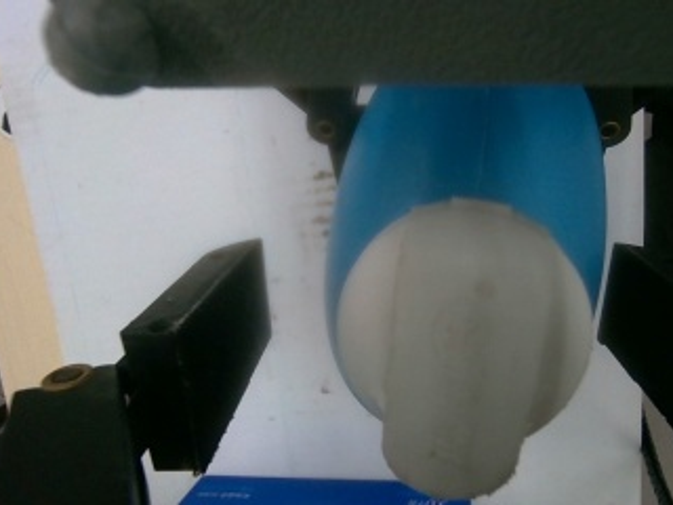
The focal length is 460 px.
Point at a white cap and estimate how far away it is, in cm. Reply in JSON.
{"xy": [465, 327], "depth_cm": 4.6}
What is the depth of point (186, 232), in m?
0.379
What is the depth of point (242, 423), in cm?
40.4
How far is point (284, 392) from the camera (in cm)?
39.4
